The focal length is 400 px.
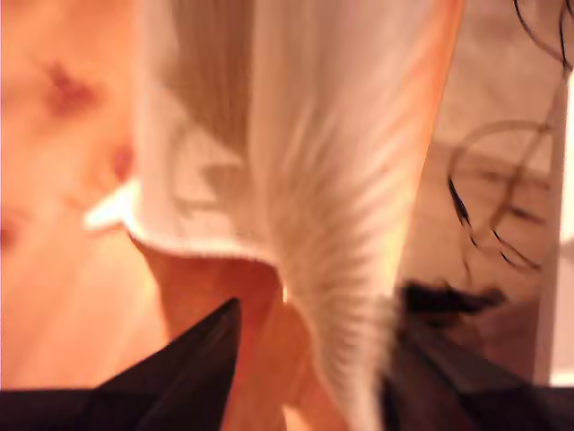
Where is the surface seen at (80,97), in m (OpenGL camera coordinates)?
(-0.190, 0.111, -0.357)

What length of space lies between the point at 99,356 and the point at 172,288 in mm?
66

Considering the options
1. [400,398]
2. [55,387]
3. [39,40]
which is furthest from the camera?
[39,40]

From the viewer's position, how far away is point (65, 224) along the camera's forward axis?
31.4cm

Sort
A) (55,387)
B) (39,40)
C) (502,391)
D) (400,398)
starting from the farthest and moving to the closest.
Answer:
(39,40), (55,387), (400,398), (502,391)

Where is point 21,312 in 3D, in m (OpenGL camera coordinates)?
(-0.194, -0.063, -0.287)

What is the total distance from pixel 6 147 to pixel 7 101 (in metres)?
0.047

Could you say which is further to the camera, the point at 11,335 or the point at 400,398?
the point at 11,335

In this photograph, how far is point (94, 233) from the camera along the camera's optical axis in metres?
0.314

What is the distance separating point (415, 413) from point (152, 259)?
10.04 inches

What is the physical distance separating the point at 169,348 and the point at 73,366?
9.07 inches

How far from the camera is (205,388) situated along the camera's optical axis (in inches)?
3.88

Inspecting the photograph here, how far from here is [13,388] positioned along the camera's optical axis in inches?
10.53

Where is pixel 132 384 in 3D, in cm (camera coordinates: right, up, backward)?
(-3.3, -3.2, -8.1)

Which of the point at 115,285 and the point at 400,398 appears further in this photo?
the point at 115,285

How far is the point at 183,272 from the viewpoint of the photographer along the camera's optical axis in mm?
312

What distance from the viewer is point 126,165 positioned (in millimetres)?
339

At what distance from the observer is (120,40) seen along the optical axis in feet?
1.264

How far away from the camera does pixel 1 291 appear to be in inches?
11.44

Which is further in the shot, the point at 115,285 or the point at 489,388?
the point at 115,285

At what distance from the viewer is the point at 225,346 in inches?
4.41

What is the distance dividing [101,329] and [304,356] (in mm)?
147

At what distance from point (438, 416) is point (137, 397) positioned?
61 millimetres
